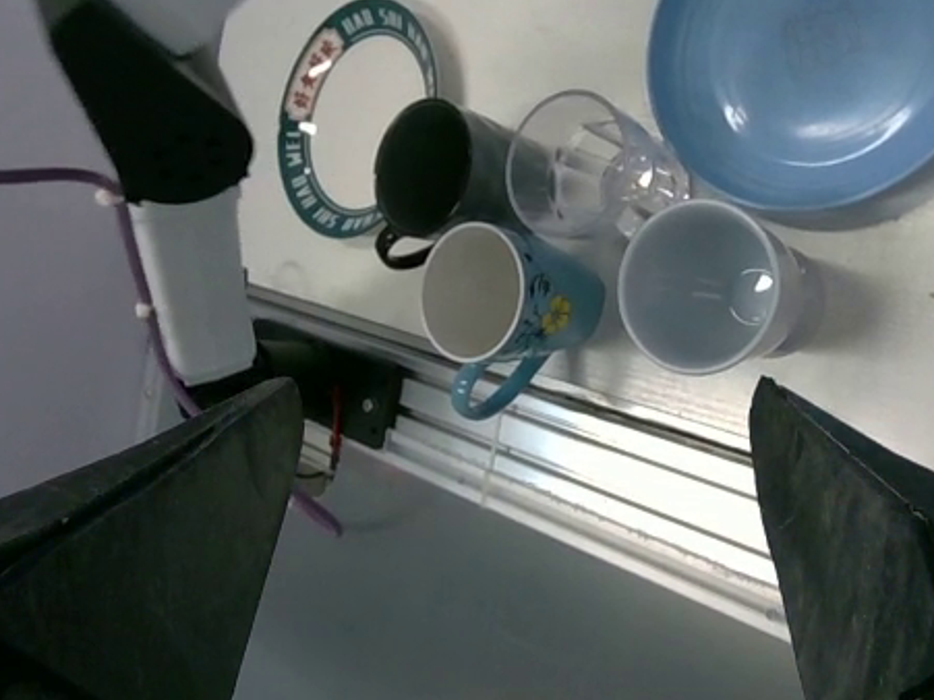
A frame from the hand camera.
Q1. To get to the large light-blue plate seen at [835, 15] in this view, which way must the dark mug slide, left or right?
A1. Right.

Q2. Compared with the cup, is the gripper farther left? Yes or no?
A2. No.

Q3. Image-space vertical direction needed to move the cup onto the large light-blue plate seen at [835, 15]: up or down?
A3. Up.

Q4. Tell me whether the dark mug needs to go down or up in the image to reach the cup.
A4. Down.

